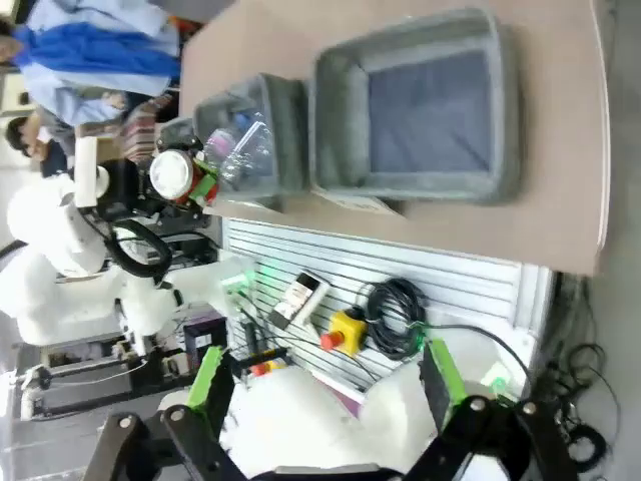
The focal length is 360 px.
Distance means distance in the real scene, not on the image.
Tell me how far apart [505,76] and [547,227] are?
17.6 centimetres

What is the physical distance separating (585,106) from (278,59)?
599 mm

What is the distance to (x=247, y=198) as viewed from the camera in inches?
27.56

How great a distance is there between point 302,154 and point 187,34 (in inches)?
39.42

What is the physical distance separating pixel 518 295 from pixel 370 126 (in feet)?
1.171

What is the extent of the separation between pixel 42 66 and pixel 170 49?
500mm

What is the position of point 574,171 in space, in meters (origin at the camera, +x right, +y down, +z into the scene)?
(0.280, -0.083, 0.326)

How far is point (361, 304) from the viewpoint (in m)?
0.791

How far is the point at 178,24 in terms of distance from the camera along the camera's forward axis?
3.765 feet

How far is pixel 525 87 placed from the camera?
13.81 inches

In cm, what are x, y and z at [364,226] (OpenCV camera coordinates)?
(6.9, -3.2, 57.7)

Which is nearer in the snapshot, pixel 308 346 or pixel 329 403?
pixel 329 403

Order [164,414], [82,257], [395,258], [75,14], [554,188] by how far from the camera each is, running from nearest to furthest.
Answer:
[164,414], [554,188], [82,257], [395,258], [75,14]

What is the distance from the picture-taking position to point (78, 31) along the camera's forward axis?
2.912 feet

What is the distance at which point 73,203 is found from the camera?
1.180 ft

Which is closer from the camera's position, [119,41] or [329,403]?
[329,403]

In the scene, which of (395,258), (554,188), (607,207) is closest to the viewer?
(607,207)

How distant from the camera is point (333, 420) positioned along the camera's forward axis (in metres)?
0.369

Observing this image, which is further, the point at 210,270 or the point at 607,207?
the point at 210,270

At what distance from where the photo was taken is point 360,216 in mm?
582

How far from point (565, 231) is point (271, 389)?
38.2 centimetres

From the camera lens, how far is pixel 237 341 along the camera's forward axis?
1193mm

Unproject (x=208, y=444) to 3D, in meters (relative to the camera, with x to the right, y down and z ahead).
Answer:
(-0.029, 0.052, 0.082)
